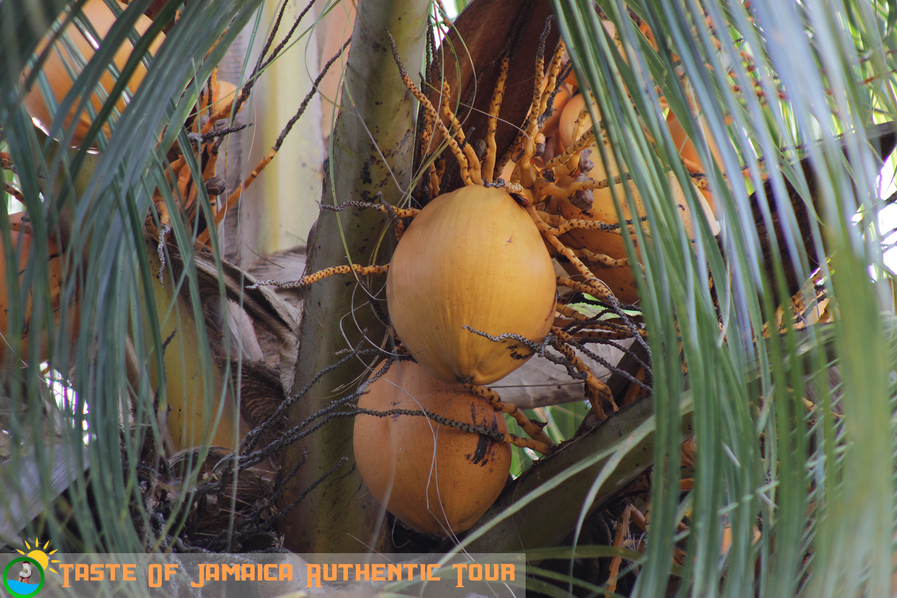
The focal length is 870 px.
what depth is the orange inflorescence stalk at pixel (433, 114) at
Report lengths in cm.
97 centimetres.
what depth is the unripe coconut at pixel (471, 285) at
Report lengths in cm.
89 centimetres.
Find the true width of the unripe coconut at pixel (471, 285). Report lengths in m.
0.18 metres.
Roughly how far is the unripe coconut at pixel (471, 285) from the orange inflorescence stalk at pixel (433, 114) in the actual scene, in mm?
212 millimetres.
